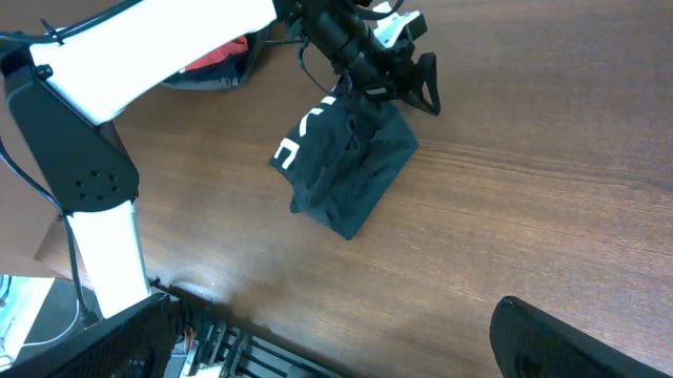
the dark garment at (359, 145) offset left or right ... right 3.5 cm
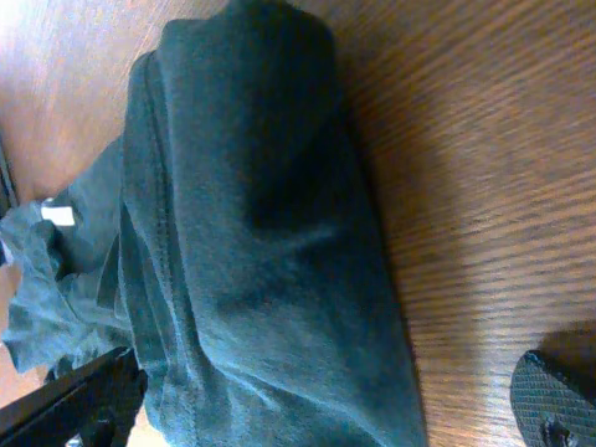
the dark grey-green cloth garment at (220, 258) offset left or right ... left 2.8 cm
